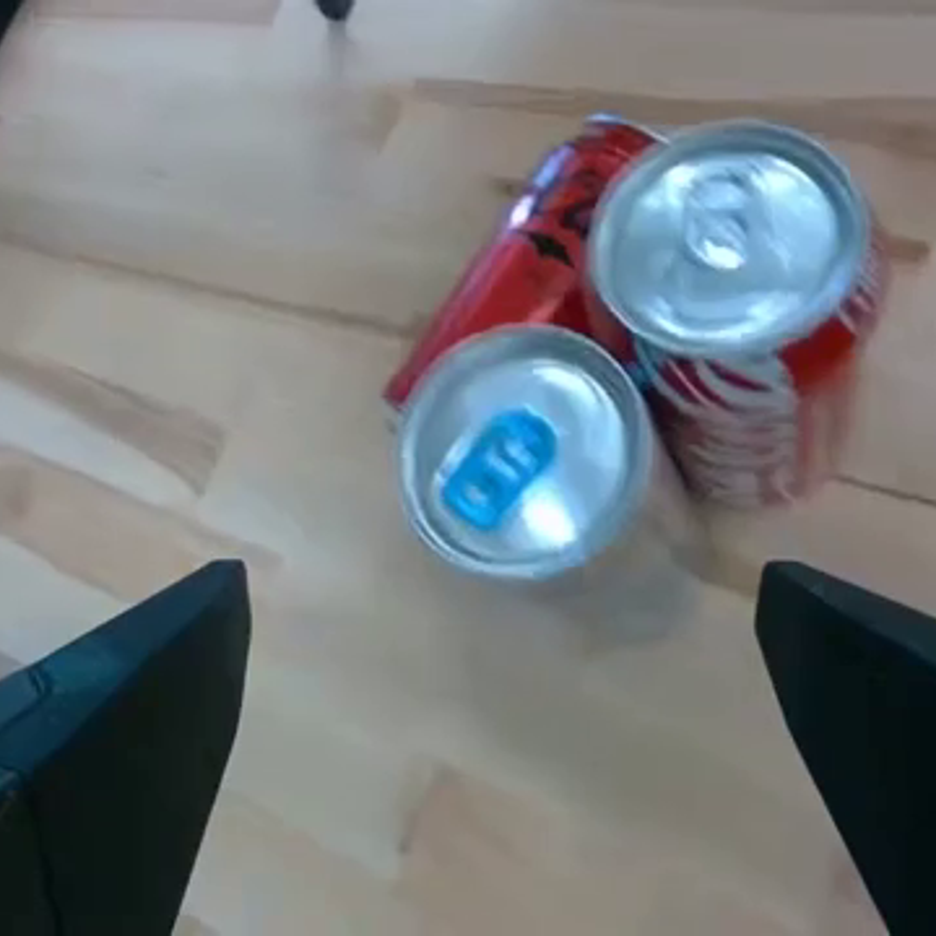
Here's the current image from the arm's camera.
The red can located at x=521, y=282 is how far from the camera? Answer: 26.0 cm
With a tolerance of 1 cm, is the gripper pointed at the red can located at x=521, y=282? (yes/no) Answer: no
